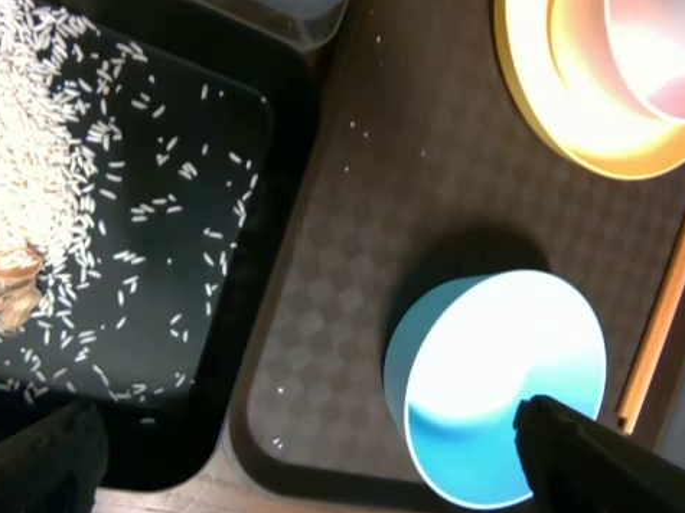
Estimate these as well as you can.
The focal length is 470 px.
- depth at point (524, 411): 3.5 inches
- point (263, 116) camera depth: 8.7 inches
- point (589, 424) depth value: 3.0 inches
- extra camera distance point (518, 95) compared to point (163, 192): 2.3 inches
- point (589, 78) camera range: 10.1 inches
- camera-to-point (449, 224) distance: 10.4 inches
